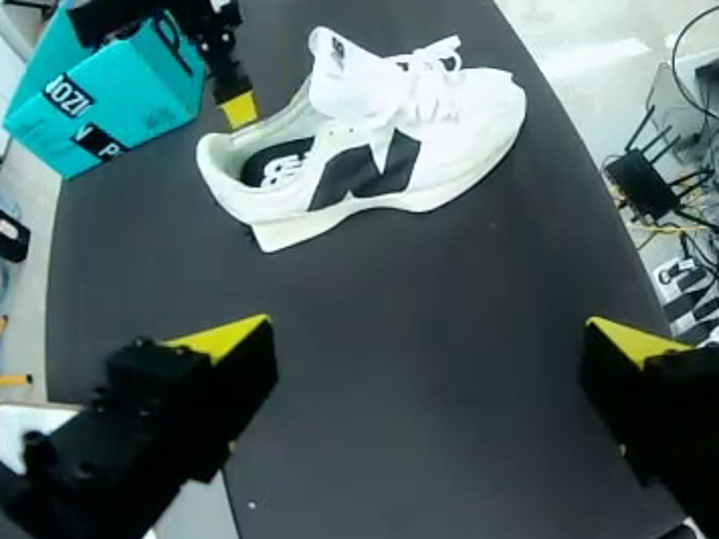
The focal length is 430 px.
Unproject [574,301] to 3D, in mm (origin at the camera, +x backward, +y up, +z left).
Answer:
(-315, -32, -171)

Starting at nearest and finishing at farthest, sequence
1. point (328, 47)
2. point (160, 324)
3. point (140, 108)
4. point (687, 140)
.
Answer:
point (328, 47)
point (160, 324)
point (140, 108)
point (687, 140)

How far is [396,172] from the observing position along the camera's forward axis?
0.340 m

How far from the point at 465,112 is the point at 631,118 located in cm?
100.1

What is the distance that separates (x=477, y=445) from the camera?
30.7cm

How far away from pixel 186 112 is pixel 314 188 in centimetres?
27.2

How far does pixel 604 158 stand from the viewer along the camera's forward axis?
98.9 centimetres

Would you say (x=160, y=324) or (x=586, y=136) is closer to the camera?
(x=160, y=324)

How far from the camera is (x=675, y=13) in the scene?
1.136 meters

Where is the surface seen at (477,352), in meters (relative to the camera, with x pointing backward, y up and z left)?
(-0.328, -0.069, -0.091)

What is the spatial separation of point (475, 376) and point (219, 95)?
11.07 inches

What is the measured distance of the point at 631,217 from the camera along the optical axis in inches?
35.79

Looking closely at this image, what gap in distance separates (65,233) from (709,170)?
137.1 centimetres

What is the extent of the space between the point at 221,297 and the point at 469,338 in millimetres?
238

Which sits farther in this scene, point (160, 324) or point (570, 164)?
point (160, 324)

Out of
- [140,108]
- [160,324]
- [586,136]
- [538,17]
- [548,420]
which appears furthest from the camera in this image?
[538,17]

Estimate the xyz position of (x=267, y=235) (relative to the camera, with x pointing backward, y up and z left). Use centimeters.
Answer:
(-39.7, 3.0, 8.7)

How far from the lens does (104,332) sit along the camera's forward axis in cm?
44.4

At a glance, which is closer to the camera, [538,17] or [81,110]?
[81,110]

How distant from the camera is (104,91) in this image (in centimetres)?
41.9

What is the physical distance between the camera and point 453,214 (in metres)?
0.368

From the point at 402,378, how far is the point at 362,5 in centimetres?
46.7

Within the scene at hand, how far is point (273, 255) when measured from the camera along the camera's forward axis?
408 mm
